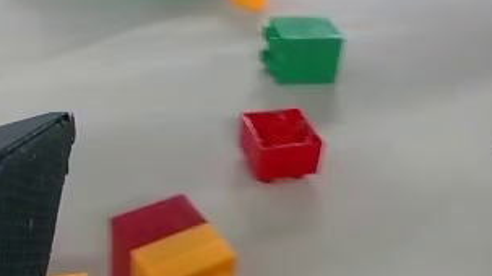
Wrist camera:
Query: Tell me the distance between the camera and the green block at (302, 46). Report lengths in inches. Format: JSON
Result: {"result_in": 13.9}
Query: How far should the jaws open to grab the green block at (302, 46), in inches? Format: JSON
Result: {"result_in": 1.7}
